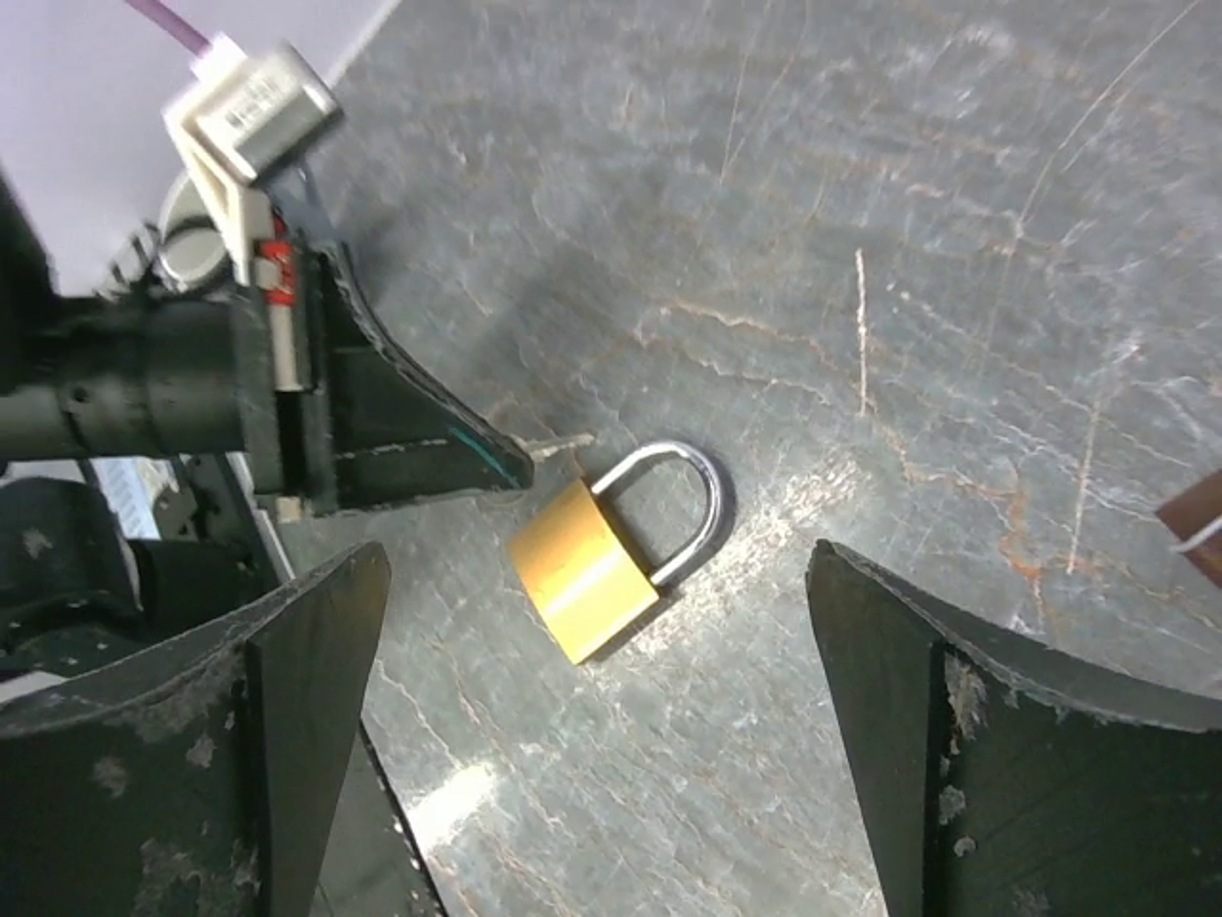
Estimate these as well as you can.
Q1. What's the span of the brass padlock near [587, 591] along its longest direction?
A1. It measures roughly 9.8 cm.

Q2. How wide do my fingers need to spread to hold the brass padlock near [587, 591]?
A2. Approximately 5.9 cm.

